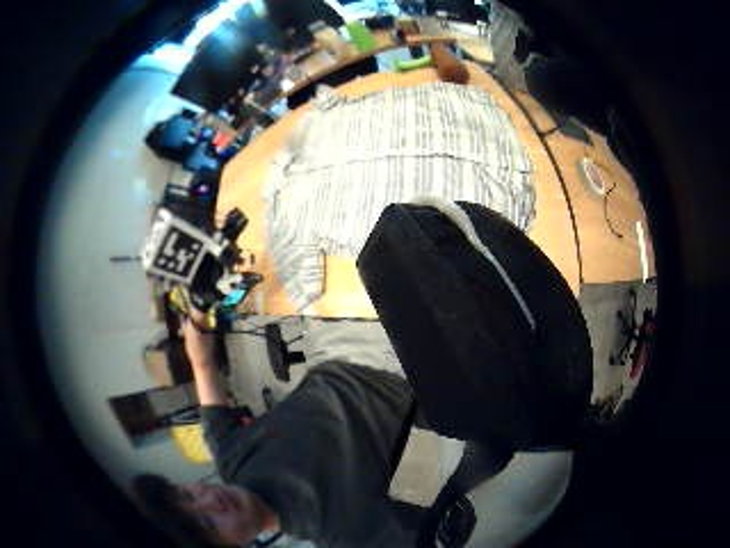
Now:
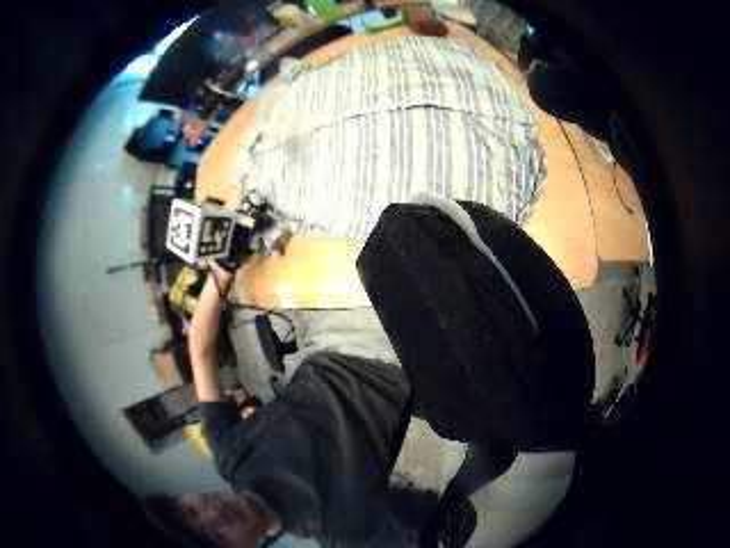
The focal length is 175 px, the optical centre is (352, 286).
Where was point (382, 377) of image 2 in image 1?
[387, 386]
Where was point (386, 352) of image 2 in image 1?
[393, 363]
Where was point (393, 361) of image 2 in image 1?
[398, 370]
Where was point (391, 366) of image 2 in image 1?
[396, 376]
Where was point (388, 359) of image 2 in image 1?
[394, 369]
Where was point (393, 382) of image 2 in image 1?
[397, 391]
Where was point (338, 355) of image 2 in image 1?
[347, 363]
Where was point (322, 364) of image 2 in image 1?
[331, 371]
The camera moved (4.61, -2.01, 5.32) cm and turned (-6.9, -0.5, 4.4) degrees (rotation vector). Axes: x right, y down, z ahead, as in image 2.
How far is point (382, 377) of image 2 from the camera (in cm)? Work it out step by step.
Same point in image 1: (387, 386)
Lens distortion: too large to triangulate
Depth ≈ 41.1 cm
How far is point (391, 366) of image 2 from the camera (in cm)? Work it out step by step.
Same point in image 1: (396, 376)
Lens distortion: too large to triangulate
Depth ≈ 44.1 cm
